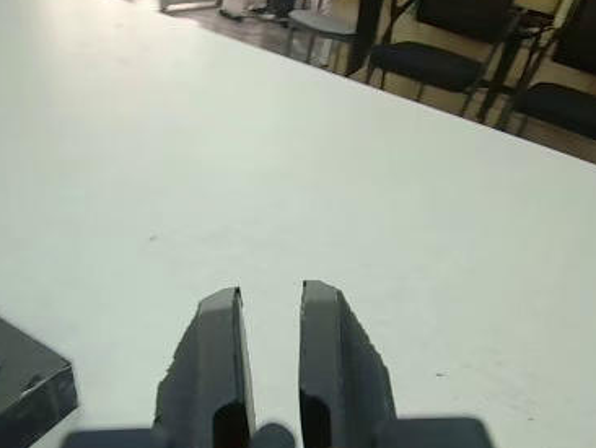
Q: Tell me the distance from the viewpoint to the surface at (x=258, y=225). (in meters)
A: Depth: 0.334 meters.
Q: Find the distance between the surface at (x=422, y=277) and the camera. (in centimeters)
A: Its depth is about 31.6 centimeters.
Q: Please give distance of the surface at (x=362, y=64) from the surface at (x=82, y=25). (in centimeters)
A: Estimated: 182.9 centimeters.
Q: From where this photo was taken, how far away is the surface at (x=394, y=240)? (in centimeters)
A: Depth: 35.1 centimeters.
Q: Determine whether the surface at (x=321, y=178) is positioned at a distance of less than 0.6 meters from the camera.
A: Yes.
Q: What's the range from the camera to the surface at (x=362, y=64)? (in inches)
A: About 93.6 inches.
